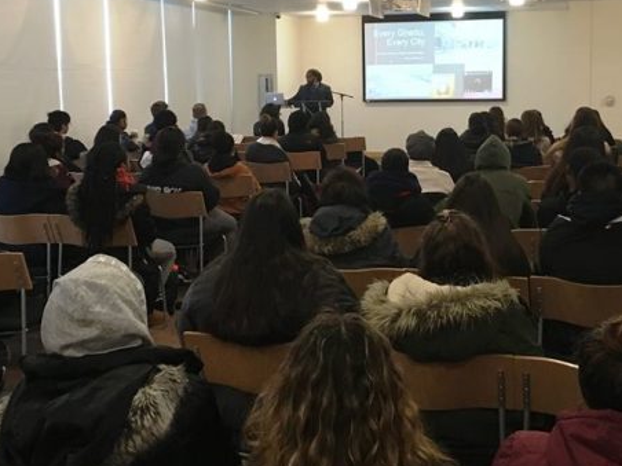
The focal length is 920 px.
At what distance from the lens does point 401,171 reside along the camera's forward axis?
533 cm

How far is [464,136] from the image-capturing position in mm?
8787

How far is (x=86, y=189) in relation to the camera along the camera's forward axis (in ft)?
17.5

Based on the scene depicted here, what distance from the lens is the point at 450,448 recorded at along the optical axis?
8.74ft

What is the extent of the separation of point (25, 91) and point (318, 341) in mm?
9102

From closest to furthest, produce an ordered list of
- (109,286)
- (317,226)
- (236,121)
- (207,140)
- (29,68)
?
1. (109,286)
2. (317,226)
3. (207,140)
4. (29,68)
5. (236,121)

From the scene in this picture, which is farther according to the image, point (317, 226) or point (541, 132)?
point (541, 132)

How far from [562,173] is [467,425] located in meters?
3.27

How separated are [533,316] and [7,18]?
7.79 m

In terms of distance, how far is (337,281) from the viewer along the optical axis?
3.09m

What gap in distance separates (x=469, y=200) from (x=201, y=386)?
80.7 inches

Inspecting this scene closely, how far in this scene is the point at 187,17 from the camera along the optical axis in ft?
46.3

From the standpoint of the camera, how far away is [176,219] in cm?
659

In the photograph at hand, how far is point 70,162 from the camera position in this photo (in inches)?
348

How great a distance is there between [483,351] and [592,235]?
4.57 feet

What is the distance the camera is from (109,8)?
1174cm

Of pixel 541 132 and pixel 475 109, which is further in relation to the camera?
pixel 475 109

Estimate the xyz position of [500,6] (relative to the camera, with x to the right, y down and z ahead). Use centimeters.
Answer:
(335, -403, 1600)

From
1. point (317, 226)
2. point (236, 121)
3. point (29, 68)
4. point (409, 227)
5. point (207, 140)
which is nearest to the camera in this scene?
point (317, 226)

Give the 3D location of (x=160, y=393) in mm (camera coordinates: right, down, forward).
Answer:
(-345, 370, 2141)

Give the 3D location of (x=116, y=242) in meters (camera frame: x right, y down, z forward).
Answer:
(-1.14, 0.06, 5.49)

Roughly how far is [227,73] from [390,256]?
12.0 metres
